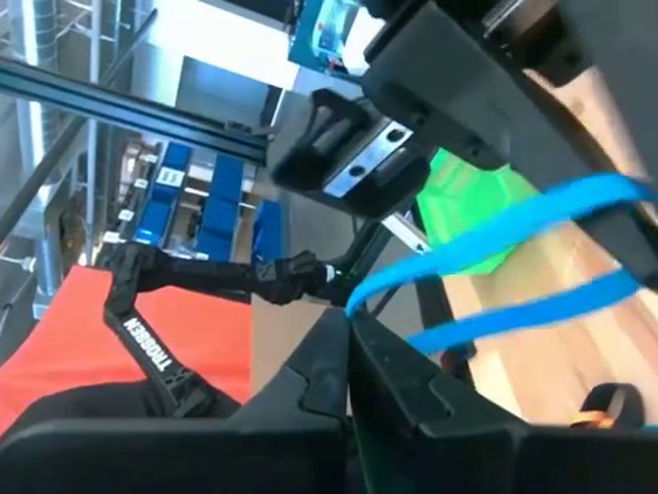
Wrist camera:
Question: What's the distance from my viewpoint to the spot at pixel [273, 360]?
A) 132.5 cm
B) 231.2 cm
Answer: B)

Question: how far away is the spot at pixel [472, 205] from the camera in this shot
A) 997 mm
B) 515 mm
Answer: B)

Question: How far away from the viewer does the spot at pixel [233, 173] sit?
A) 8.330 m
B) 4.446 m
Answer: B)

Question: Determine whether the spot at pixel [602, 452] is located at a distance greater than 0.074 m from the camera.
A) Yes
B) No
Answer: B)

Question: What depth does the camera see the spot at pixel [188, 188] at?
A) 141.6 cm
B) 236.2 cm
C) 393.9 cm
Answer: C)

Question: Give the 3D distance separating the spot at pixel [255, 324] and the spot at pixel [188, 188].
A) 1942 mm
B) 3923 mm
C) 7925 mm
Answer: A)

